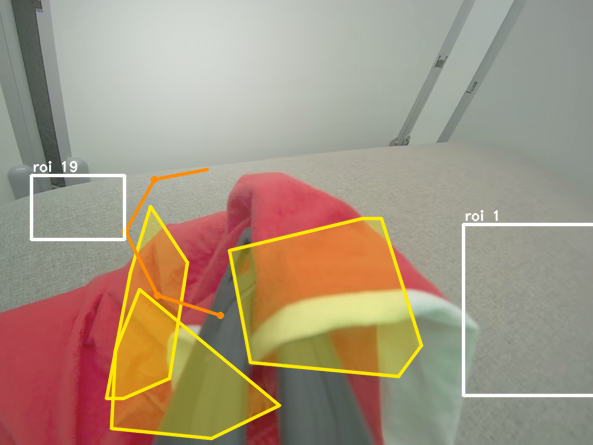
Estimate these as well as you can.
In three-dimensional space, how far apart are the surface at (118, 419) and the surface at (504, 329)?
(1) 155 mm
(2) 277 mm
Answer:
2
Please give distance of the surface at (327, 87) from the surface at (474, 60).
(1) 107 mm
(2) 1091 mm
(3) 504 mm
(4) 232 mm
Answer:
3
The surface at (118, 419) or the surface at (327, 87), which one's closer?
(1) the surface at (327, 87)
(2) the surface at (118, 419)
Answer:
2
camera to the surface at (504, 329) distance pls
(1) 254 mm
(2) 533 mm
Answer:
1
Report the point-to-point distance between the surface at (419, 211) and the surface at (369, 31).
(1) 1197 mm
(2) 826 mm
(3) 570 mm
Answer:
3
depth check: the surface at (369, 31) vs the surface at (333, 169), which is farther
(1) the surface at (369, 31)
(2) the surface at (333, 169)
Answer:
1
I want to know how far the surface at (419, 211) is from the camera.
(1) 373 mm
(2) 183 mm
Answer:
1
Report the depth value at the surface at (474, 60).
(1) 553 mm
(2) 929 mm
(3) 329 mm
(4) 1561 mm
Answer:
2
